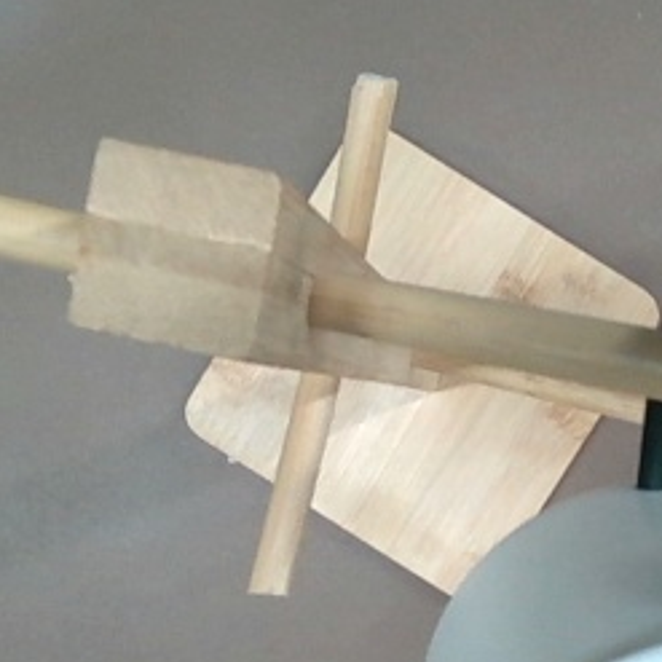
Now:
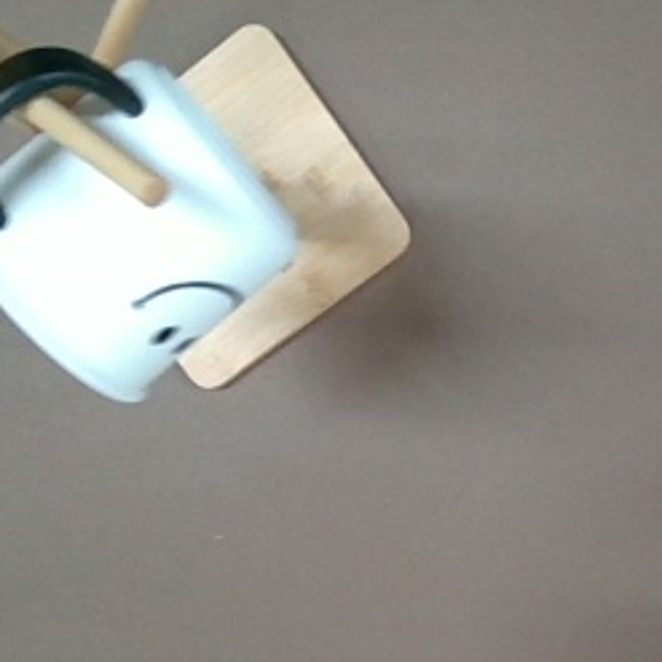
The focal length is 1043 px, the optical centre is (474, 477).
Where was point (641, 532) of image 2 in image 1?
out of view
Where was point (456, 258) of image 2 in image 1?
out of view
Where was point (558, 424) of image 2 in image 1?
out of view
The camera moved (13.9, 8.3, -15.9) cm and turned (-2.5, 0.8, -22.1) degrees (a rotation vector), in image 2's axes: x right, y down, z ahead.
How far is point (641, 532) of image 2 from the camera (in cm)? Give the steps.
In image 1: out of view, so can't triangulate
Depth ≈ 63.1 cm
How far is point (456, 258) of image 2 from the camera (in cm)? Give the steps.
In image 1: out of view, so can't triangulate
Depth ≈ 62.3 cm
